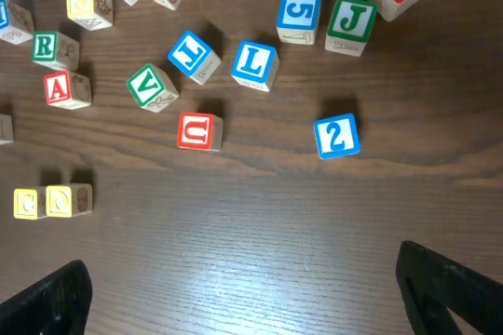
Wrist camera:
### How much should the end effector move right or left, up or down, and forward or back to get to the block @ [193, 57]? Report lengths in cm. Digits only. Count right and down and forward as positive.
[-3.4, -4.9, +19.7]

### How much space is there between your fingertips and the blue-bordered cube @ [335, 129]? Report lengths in cm. Digits only.
16.4

